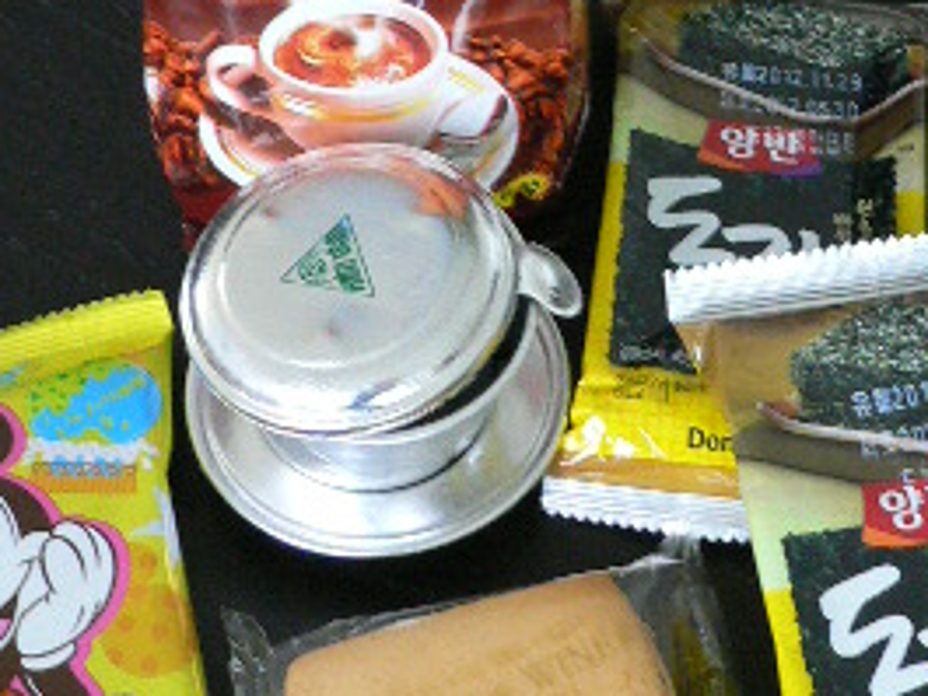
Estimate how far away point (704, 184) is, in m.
0.56
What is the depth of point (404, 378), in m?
0.51
